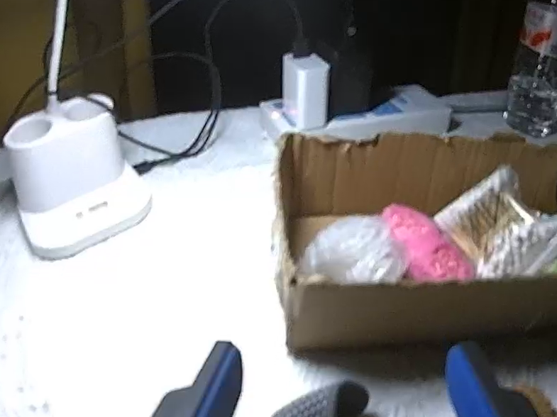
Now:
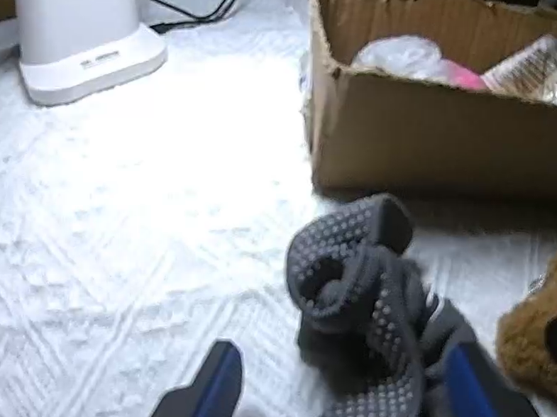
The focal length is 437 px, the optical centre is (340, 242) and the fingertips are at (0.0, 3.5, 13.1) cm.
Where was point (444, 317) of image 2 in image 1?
out of view
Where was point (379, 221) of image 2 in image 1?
[334, 408]
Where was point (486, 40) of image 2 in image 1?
[444, 175]
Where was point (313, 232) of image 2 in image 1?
out of view
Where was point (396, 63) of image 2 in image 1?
[348, 251]
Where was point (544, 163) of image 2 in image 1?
[489, 314]
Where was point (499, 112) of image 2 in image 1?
[440, 292]
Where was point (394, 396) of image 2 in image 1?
out of view
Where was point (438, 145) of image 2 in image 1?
[389, 319]
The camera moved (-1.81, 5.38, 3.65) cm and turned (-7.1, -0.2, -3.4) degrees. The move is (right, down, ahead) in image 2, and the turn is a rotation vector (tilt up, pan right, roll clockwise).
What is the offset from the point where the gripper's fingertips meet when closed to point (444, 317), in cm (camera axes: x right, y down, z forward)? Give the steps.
Match in image 1: out of view, so can't triangulate
Estimated depth ≈ 13.5 cm
Right of the camera = (x - centre x) * depth / focal length = (444 - 340) * 13.5 / 437 = 3.2 cm
Down from the camera = (y - centre y) * depth / focal length = (317 - 242) * 13.5 / 437 = 2.3 cm
From the fingertips = (right, down, depth) - fingertips = (3.2, 2.3, 13.5) - (0.0, 3.5, 13.1) = (3.2, -1.2, 0.4) cm
Is that point where the fingertips would close? maybe
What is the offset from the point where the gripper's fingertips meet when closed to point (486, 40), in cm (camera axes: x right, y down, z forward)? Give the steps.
Match in image 1: (444, 175)
Lens distortion: too large to triangulate
Estimated depth ≈ 26.1 cm
Right of the camera ≈ 9.9 cm
Down from the camera ≈ -13.7 cm
From the fingertips = (right, down, depth) - fingertips = (9.9, -13.7, 26.1) - (0.0, 3.5, 13.1) = (9.9, -17.2, 13.0) cm
Is that point where the fingertips would close? no
